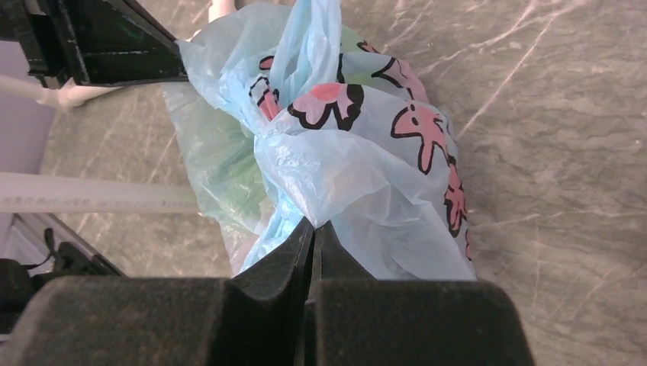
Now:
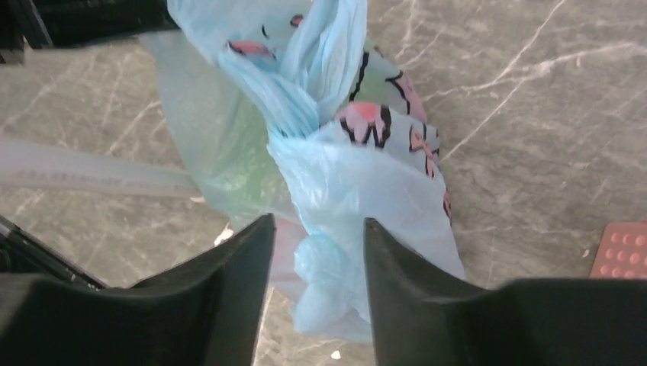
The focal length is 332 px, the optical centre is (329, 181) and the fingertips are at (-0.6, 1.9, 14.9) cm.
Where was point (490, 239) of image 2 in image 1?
[532, 231]
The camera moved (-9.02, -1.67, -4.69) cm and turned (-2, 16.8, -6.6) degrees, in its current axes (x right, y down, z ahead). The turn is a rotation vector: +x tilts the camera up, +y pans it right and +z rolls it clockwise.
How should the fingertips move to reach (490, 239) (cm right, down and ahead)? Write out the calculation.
Same point in image 1: (532, 231)
Lens distortion: small
With the camera's turn undone = (532, 231) rotated by (2, -16.8, 6.6) degrees = (410, 229)
Parallax in x = 410 − 490 = -80 px
Pixels from centre = 410 − 329 = 81 px
Depth = (focal length × move right − pixels from centre × move ahead) / parallax = (332 × (-9.02) − 81 × (-4.69)) / (-80) = (-2994.64 − (-379.89)) / (-80) = -2614.75 / (-80) = 32.7 cm
Right of the camera = (x − centre x) × depth / focal length = (490 − 329) × 32.7 / 332 = 15.9 cm
Down from the camera = (y − centre y) × depth / focal length = (239 − 181) × 32.7 / 332 = 5.7 cm
Offset = (right, down, depth) − fingertips = (15.9, 5.7, 32.7) − (-0.6, 1.9, 14.9) = (16.5, 3.8, 17.8) cm
Between the fingers? no
